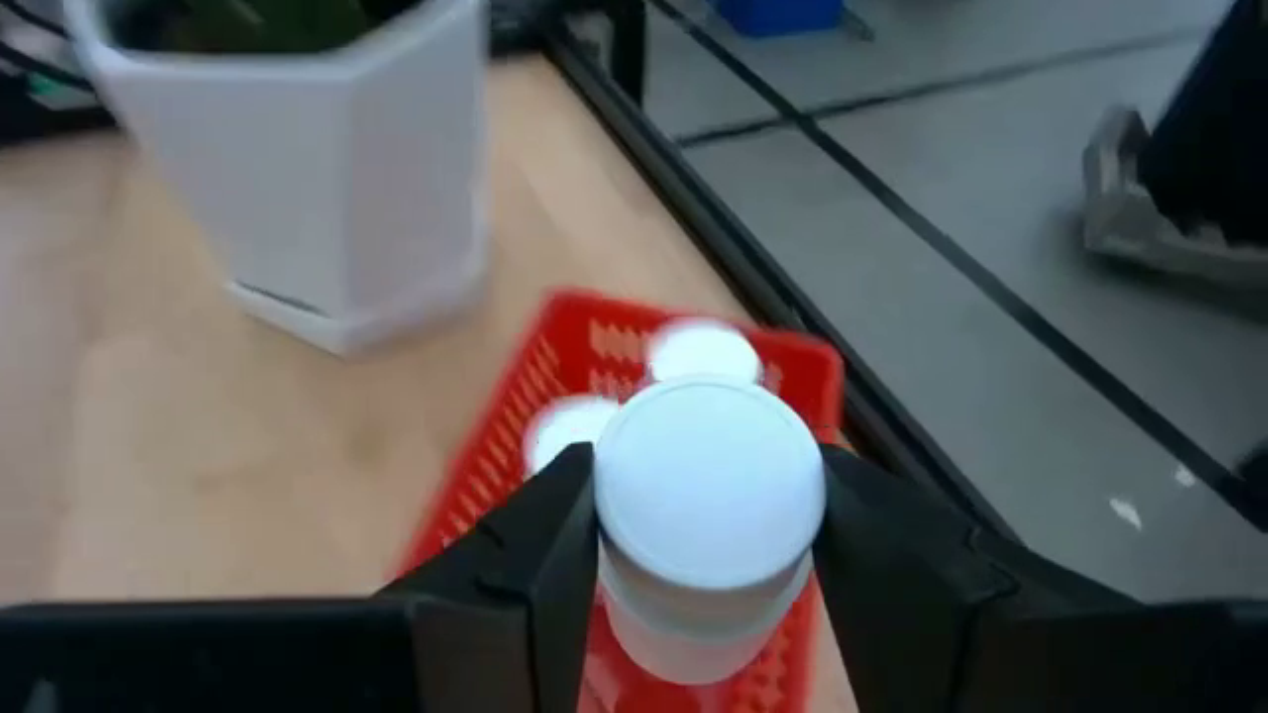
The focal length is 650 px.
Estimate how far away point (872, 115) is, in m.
2.05
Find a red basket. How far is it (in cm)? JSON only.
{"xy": [579, 357], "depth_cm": 25.1}
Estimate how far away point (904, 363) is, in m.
1.37
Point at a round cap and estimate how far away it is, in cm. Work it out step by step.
Position in the image: (706, 452)
Edge pixels: (710, 377), (710, 589)
Size in pixels = 589 - 377 = 212 px
Physical size ~ 3.4 cm
Depth = focal length * physical size / size in pixels = 650 * 3.4 / 212 = 10.4 cm
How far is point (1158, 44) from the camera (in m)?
2.44
